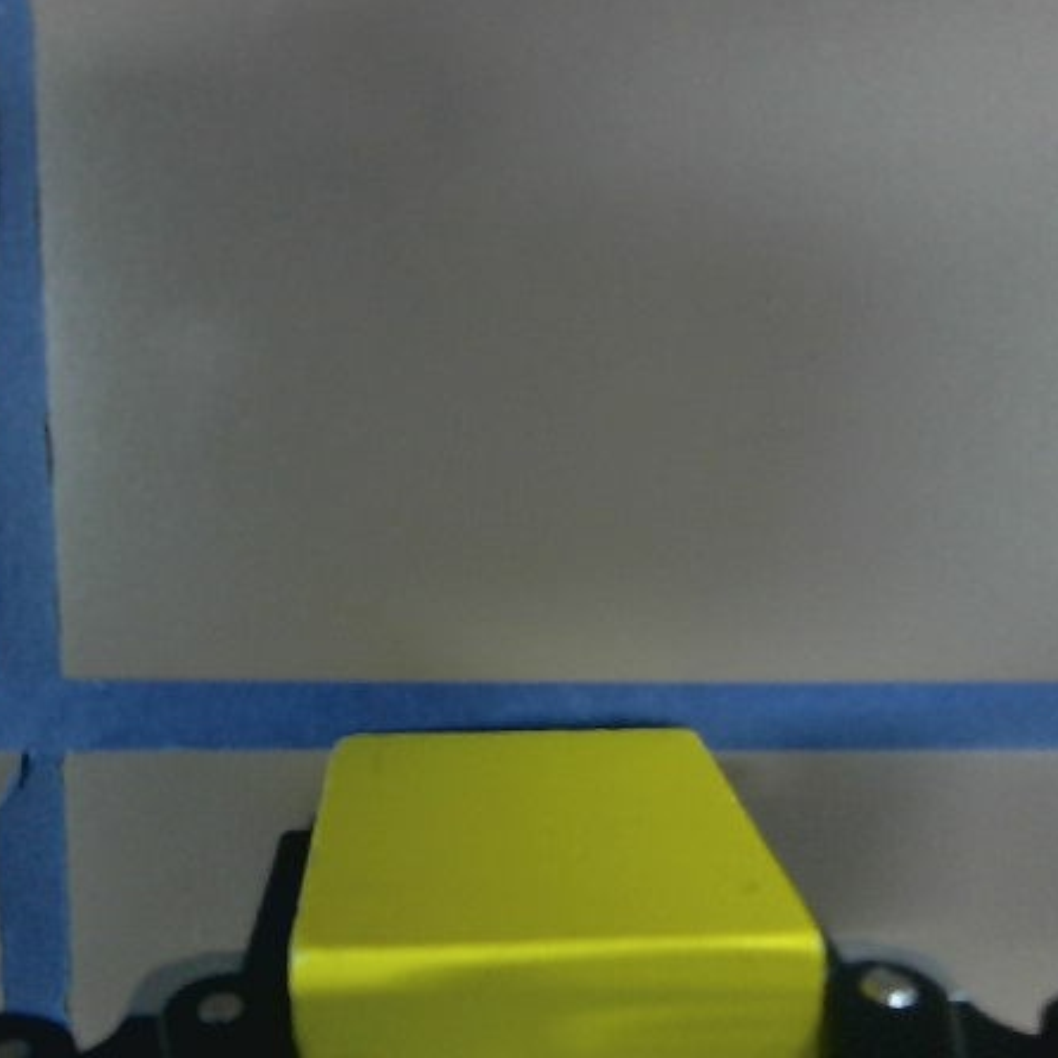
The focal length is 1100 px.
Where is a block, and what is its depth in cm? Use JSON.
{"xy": [558, 893], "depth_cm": 11.4}
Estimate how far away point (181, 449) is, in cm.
14.9
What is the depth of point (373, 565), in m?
0.15
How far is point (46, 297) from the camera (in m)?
0.15
